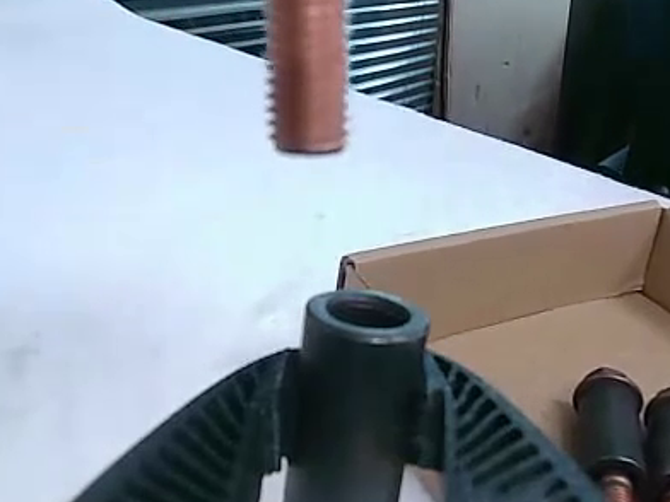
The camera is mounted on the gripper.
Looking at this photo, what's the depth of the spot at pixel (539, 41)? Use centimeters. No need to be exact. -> 127 centimeters.
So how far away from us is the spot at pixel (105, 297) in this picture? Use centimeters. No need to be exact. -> Around 28 centimeters.
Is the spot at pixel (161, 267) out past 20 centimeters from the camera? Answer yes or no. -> yes
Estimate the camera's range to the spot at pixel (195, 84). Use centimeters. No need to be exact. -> 50 centimeters, roughly.
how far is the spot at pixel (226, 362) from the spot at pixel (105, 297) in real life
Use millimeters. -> About 57 millimeters.
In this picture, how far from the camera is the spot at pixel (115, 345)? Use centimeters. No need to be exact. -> It's about 26 centimeters away.
